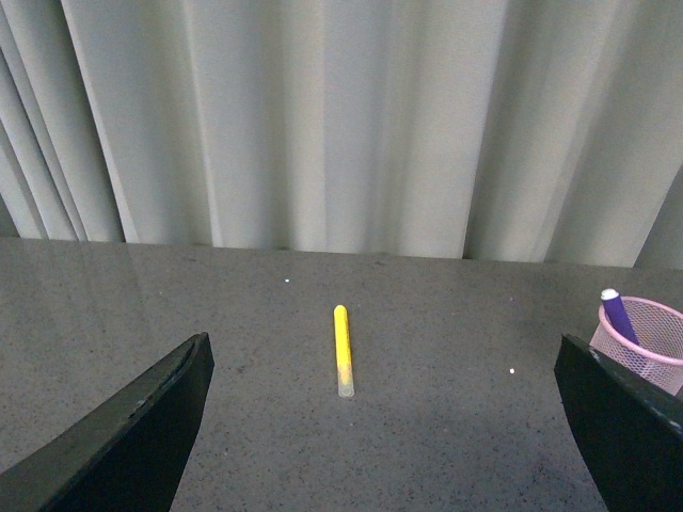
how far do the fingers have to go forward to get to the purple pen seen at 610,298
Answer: 9.7 inches
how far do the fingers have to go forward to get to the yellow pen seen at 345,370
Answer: 9.9 inches
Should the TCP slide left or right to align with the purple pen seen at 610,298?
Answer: Right
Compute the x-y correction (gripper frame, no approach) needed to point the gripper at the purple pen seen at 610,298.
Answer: 9.6 inches to the right and 6.2 inches down
